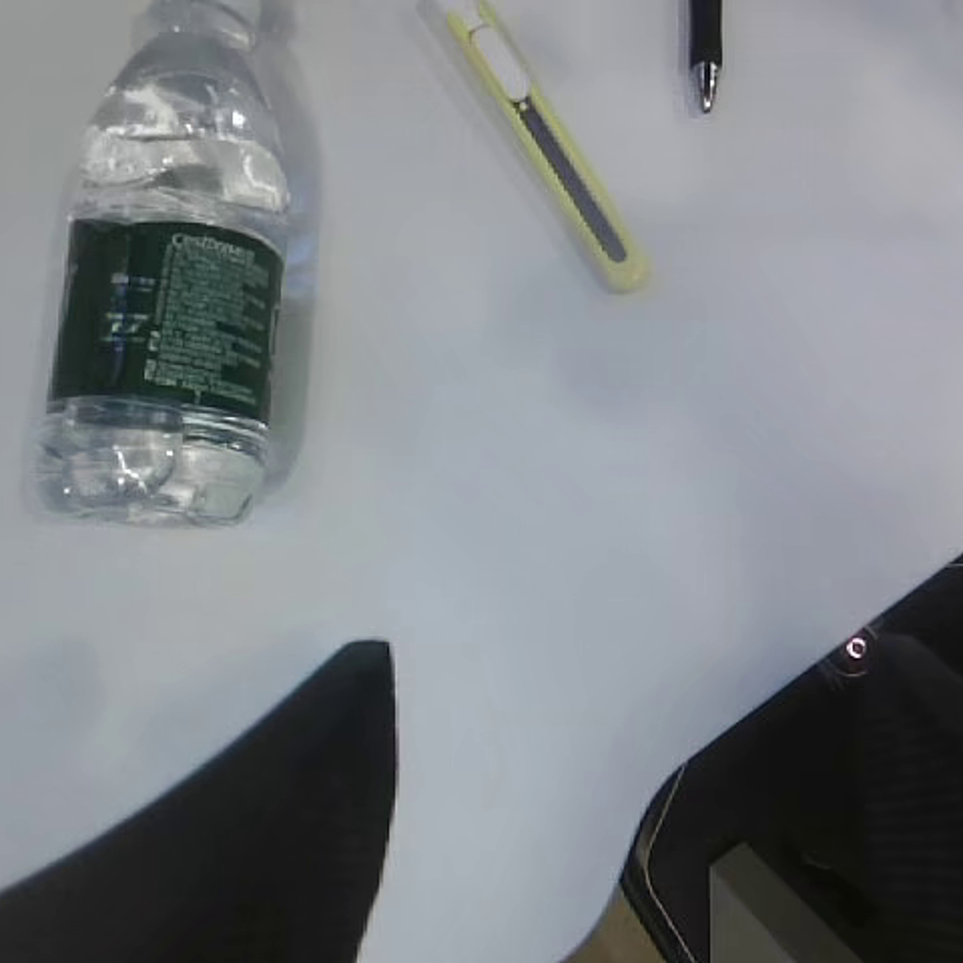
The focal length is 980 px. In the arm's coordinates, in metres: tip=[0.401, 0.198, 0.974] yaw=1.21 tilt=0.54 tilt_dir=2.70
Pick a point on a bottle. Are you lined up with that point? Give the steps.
Bottle: at (155, 430)
Going straight down, the gripper lands at: (586, 655)
Error right in the image ≈ -0.120 m
Error up in the image ≈ 0.062 m
Image right, in the arm's axes = (cos(yaw), sin(yaw)) = (cos(1.21), sin(1.21)) = (0.353, 0.936)
Image up, in the arm's axes = (-sin(yaw), cos(yaw)) = (-0.936, 0.353)
Move = error right * image right + error up * image up = -0.120 * (0.353, 0.936) + 0.062 * (-0.936, 0.353) = (-0.100, -0.090) m
Target = tip + move = (0.401, 0.198) + (-0.100, -0.090) = (0.301, 0.108) m
Length of the move = sqrt((-0.100)^2 + (-0.090)^2) = 0.135 m
Lined up (within 0.02 m)? 0.135 >= 0.02, so no
